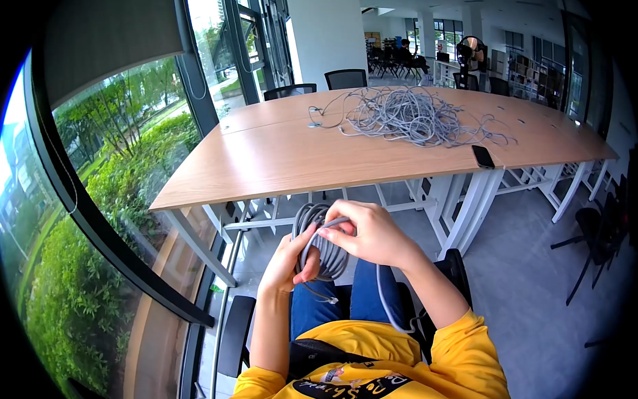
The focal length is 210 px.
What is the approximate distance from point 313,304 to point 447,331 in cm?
40.7

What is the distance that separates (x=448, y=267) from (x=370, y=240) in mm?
456

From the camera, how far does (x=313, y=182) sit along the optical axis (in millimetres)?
650

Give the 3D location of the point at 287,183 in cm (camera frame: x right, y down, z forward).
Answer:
(-10.0, -4.9, 65.8)

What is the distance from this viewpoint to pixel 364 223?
0.788ft

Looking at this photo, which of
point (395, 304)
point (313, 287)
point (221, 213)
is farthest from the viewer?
point (221, 213)

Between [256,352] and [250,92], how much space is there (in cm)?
265.8

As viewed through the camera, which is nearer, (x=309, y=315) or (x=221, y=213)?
(x=309, y=315)

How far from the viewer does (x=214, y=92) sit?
6331 mm

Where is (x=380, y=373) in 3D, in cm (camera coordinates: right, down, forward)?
(9.2, 25.9, 22.8)

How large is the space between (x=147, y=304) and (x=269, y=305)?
3.846ft

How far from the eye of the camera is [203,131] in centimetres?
134.8

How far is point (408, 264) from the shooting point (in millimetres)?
233

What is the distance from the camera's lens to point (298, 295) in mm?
605

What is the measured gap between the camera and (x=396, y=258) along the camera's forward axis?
233 mm

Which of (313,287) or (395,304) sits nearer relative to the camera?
(395,304)

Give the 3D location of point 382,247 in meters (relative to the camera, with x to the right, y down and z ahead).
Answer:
(0.073, 0.056, 0.234)

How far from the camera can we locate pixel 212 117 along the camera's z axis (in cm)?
129.6

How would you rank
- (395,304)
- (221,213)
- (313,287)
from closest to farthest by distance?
(395,304) < (313,287) < (221,213)

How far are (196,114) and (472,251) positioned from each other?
213.9cm

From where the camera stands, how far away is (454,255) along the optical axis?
511 mm

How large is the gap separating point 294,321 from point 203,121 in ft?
4.618

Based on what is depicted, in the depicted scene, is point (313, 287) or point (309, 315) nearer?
point (309, 315)
